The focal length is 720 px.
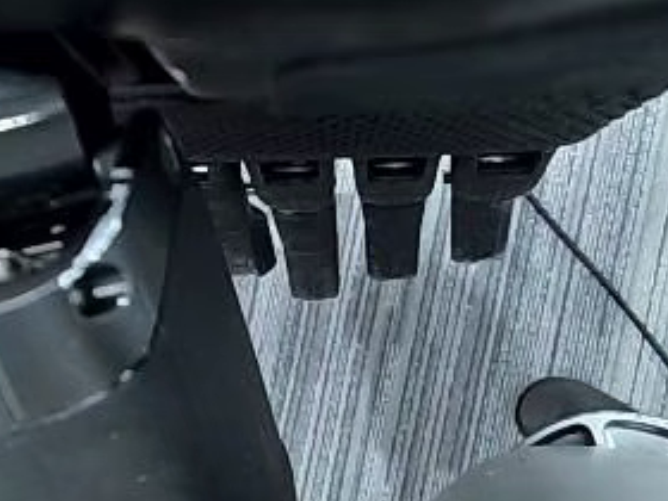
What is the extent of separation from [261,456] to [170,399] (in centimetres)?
1.9

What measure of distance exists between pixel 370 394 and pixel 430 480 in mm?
82

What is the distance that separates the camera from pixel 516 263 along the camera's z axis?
56.2 centimetres

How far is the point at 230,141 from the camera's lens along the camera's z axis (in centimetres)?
8.1

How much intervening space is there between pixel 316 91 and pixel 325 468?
53.6 centimetres

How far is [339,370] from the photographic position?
0.57 metres

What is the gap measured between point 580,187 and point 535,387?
157mm

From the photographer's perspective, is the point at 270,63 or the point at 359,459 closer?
the point at 270,63

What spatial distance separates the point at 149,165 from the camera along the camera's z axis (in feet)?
0.22

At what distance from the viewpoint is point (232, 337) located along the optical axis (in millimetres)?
78

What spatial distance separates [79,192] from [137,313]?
1.2 centimetres

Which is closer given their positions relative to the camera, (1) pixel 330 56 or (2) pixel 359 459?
(1) pixel 330 56

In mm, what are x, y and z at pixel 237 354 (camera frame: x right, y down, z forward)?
(-11, 11, 78)

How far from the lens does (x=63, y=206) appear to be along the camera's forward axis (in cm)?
6.5

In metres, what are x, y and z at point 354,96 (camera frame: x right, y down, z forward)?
(0.002, -0.013, 0.065)

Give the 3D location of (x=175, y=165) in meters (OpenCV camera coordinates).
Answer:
(-0.015, -0.008, 0.071)

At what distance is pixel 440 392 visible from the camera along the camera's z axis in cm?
55.8

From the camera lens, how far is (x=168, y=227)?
6.6 cm

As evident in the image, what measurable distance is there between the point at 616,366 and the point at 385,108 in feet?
1.73

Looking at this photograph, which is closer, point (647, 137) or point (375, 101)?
point (375, 101)

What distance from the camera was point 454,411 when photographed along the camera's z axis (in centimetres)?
55.4
